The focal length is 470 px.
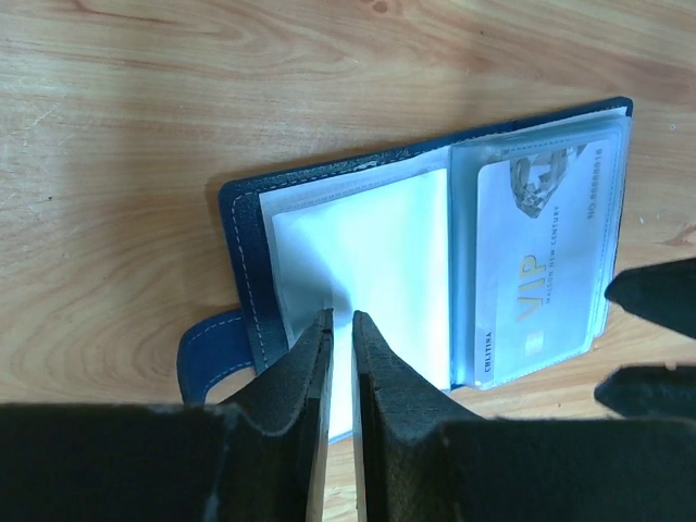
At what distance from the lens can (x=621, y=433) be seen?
32 millimetres

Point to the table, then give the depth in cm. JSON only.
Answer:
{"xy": [39, 163], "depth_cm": 11.0}

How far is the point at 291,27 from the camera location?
122 millimetres

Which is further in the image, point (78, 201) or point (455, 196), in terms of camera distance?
point (455, 196)

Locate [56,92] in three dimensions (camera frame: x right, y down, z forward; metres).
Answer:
(-0.067, -0.038, 0.107)

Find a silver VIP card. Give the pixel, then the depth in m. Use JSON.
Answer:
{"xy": [539, 261], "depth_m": 0.167}

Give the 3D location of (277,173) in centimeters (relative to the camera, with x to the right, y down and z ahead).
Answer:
(-2.0, -2.5, 13.2)

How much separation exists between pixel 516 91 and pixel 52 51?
134 mm

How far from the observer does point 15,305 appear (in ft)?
0.39

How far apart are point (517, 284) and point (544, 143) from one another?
0.05m

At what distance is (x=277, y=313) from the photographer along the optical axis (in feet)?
0.47

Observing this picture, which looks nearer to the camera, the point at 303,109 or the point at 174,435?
the point at 174,435

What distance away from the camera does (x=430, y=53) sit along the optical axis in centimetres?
14.0

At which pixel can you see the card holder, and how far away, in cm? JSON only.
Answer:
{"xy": [240, 234], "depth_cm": 13.1}

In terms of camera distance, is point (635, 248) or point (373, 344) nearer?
point (373, 344)

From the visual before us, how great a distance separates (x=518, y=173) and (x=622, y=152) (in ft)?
0.16

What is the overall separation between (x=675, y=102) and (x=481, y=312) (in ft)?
0.40

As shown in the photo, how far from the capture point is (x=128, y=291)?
0.13 meters

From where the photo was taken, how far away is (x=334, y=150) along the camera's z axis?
0.456 ft

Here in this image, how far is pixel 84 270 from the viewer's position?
0.12 metres
